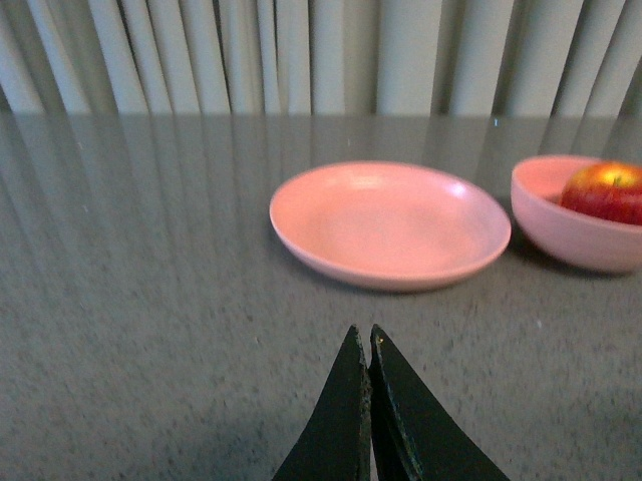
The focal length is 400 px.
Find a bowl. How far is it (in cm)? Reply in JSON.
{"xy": [578, 234], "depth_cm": 26.6}
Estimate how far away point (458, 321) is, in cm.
25.7
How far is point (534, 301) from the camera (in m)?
0.28
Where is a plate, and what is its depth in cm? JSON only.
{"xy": [389, 222], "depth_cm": 35.9}
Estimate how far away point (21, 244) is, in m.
0.33
